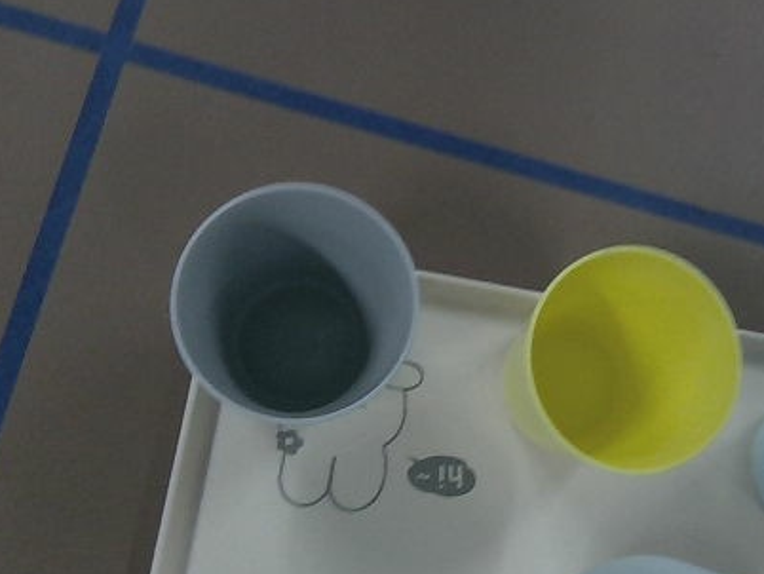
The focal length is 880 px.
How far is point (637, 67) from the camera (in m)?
0.414
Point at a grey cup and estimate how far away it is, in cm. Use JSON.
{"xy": [293, 295], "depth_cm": 36.0}
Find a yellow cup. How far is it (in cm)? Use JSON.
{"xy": [622, 365], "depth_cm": 37.5}
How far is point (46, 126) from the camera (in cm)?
35.7
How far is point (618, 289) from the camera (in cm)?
33.5
